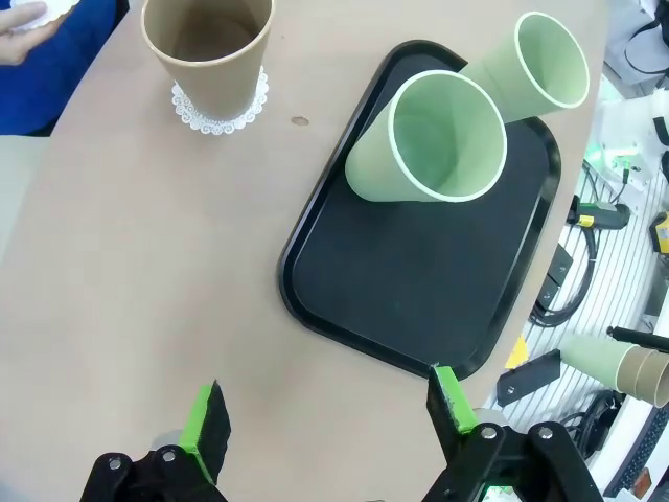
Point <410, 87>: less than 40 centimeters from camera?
Yes.
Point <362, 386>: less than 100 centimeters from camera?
Yes.
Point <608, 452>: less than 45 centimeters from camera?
No.
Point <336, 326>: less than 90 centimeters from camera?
Yes.
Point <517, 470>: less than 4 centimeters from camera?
No.
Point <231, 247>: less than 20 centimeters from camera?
No.
